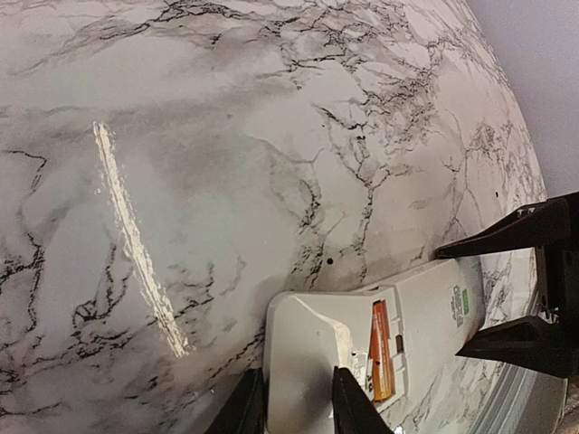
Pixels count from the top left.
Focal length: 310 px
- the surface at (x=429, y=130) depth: 19.5 cm
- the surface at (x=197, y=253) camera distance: 9.5 cm
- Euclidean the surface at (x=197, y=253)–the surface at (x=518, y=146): 48.8 cm
